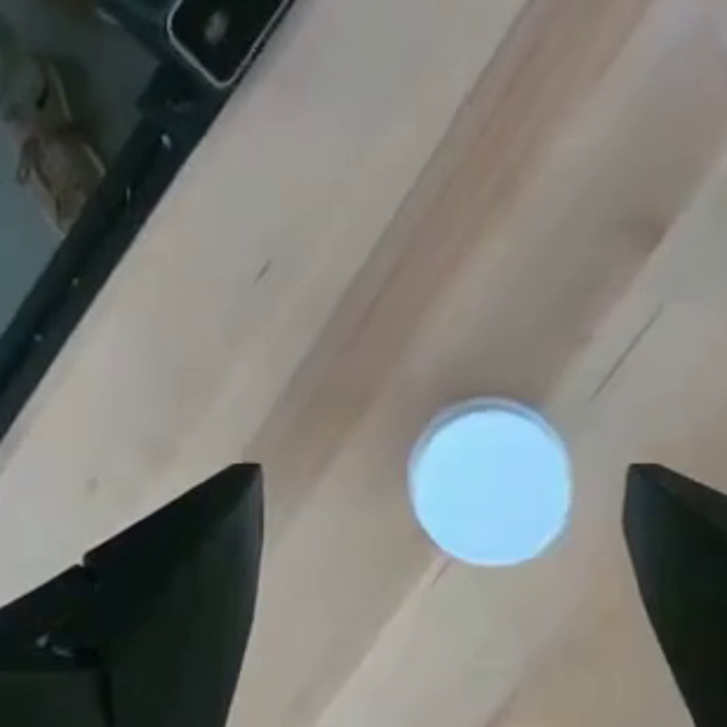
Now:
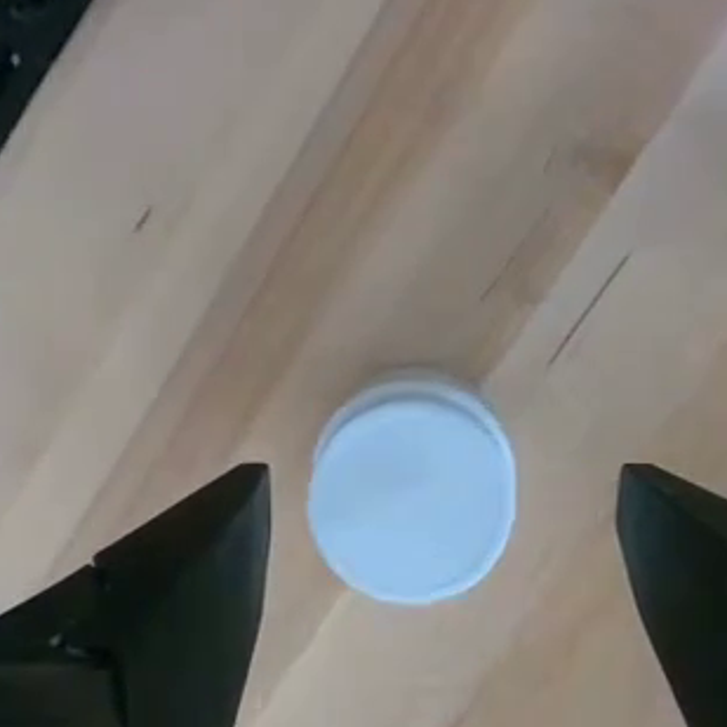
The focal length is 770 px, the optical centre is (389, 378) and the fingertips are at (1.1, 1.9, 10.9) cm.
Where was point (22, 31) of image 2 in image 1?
[175, 120]
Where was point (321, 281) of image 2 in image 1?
[409, 321]
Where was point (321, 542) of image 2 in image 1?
[422, 521]
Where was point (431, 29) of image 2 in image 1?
[501, 124]
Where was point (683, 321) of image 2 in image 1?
[709, 360]
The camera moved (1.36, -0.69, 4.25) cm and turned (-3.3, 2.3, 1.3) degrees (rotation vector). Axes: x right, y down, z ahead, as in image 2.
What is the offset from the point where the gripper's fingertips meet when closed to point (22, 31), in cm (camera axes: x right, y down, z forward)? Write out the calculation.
Match in image 1: (175, 120)
Lens distortion: small
Corrected for the turn = (175, 120) rotated by (3.3, -2.3, -1.3) degrees = (130, 72)
Parallax in x = 130 - 22 = 108 px
Pixels from centre = 130 - 389 = -259 px
Depth = (focal length × move right - pixels from centre × move ahead) / parallax = (770 × 1.36 - (-259) × 4.25) / 108 = (1047.2 - (-1100.75)) / 108 = 2147.95 / 108 = 19.9 cm
Right of the camera ≈ -9.6 cm
Down from the camera ≈ -9.1 cm
Offset = (right, down, depth) - fingertips = (-9.6, -9.1, 19.9) - (1.1, 1.9, 10.9) = (-10.7, -11.0, 9.0) cm
If I closed now, would that point be between the fingertips? no
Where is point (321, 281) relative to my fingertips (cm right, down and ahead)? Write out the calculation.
Match in image 1: (409, 321)
Lens distortion: small
Corrected for the turn = (409, 321) rotated by (3.3, -2.3, -1.3) degrees = (376, 276)
Parallax in x = 376 - 321 = 55 px
Pixels from centre = 376 - 389 = -13 px
Depth = (focal length × move right - pixels from centre × move ahead) / parallax = (770 × 1.36 - (-13) × 4.25) / 55 = (1047.2 - (-55.25)) / 55 = 1102.45 / 55 = 20.0 cm
Right of the camera = (x - centre x) × depth / focal length = (321 - 389) × 20.0 / 770 = -1.8 cm
Down from the camera = (y - centre y) × depth / focal length = (281 - 378) × 20.0 / 770 = -2.5 cm
Offset = (right, down, depth) - fingertips = (-1.8, -2.5, 20.0) - (1.1, 1.9, 10.9) = (-2.9, -4.4, 9.1) cm
If I closed now, would that point be between the fingertips? no
